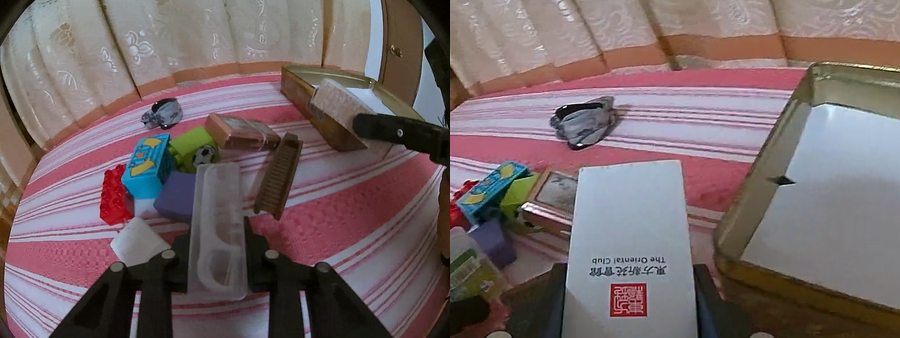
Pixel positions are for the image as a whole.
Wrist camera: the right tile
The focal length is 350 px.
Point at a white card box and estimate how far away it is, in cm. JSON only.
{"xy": [629, 263], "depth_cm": 10.8}
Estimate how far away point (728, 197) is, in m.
0.23
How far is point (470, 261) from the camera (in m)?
0.19
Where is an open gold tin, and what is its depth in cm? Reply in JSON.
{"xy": [760, 201], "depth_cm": 17.8}
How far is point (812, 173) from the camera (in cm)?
20.4
